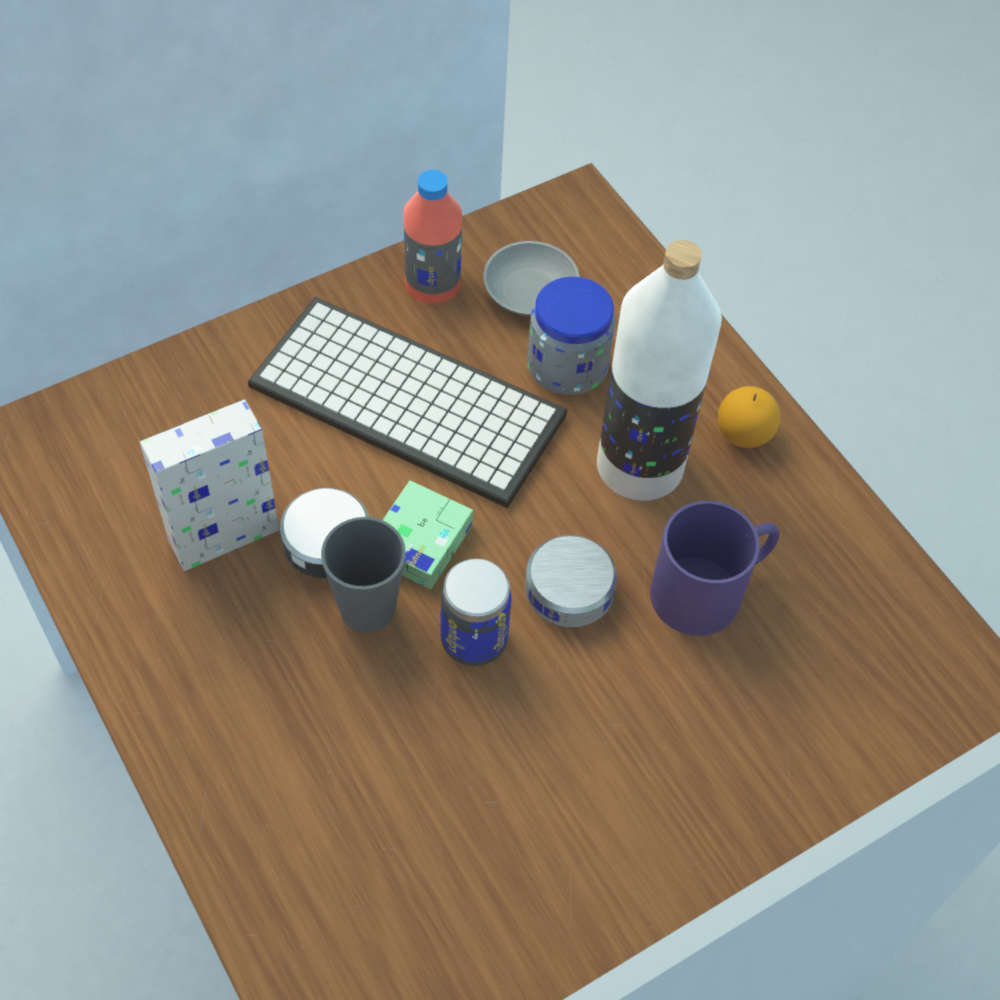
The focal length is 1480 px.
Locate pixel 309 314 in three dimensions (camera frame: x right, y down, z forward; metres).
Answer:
(-0.201, -0.195, 1.560)

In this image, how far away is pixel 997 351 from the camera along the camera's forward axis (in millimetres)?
2789

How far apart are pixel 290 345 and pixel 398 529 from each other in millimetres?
258

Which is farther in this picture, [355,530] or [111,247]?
[111,247]

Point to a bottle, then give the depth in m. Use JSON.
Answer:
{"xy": [658, 377], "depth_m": 1.299}

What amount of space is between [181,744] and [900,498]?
1639mm

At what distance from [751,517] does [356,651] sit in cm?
41.0

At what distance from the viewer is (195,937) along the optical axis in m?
2.14

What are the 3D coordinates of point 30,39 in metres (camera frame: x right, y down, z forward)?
(-0.456, -0.448, 1.440)

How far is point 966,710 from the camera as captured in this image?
1.35m

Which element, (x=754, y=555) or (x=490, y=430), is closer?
(x=754, y=555)

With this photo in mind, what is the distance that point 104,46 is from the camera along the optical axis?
1492mm

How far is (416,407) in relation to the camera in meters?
1.50

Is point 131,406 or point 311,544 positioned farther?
point 131,406

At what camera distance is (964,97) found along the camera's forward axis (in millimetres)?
3164

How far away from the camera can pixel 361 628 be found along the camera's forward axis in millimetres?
1367

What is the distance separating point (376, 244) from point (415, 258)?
0.43m

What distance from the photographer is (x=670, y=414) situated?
1.34 metres
